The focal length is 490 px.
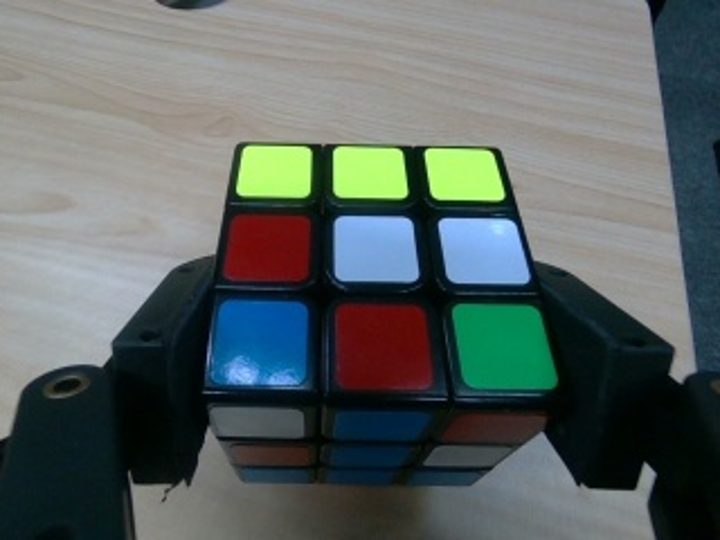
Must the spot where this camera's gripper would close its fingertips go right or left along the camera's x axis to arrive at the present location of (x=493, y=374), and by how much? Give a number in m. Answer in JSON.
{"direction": "right", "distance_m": 0.021}

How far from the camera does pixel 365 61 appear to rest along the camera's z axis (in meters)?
0.241

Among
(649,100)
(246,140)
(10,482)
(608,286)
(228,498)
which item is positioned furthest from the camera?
(649,100)

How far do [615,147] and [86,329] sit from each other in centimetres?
22.0

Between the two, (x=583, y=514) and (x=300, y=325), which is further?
(x=583, y=514)

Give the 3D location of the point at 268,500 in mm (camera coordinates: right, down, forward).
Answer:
(-25, 62, 129)

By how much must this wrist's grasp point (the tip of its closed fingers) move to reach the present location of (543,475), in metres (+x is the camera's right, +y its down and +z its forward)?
(0.052, 0.050, 0.027)

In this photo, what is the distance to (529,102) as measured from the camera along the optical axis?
232 mm

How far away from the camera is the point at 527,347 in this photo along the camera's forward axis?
77 millimetres

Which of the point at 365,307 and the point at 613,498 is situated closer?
the point at 365,307

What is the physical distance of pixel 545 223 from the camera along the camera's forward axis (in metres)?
0.191

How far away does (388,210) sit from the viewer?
0.290 feet

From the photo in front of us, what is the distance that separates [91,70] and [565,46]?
0.781 ft

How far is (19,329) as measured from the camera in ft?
0.486

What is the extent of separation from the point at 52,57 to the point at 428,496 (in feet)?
0.838

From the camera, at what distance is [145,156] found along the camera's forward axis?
195mm

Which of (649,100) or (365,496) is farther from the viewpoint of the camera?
(649,100)

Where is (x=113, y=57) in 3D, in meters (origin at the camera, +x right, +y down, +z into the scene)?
(-0.122, -0.105, 0.230)

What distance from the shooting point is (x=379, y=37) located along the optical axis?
0.254 metres

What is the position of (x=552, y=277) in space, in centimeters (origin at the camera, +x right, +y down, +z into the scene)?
(3.4, 0.1, 9.0)

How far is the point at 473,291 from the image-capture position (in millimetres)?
81

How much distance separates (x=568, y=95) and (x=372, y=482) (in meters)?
0.207

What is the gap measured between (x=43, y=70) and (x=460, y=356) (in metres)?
0.247

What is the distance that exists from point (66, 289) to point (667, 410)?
16.7cm

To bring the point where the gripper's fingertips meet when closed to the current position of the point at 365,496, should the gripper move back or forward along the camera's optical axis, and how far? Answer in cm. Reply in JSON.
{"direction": "forward", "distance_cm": 1.9}

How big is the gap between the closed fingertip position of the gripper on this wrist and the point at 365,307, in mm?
35

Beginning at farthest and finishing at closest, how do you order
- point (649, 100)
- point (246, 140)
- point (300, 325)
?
point (649, 100), point (246, 140), point (300, 325)
